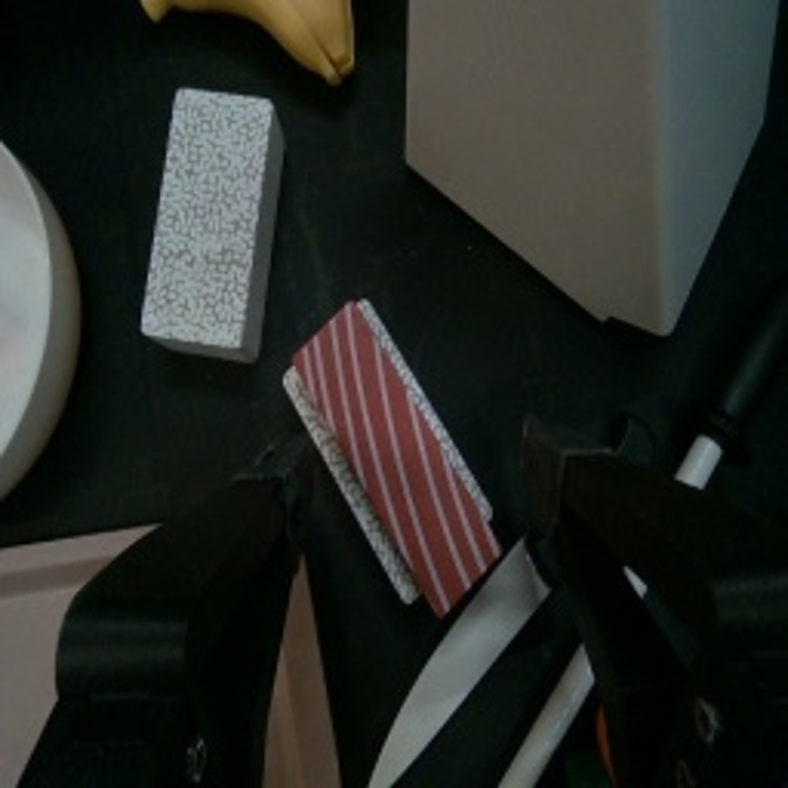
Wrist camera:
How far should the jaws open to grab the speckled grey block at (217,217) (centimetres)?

3.3 cm.

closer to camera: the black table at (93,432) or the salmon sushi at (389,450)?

The salmon sushi.

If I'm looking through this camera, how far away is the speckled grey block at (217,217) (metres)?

0.145 m.

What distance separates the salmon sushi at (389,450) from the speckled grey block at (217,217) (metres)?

0.076 m.

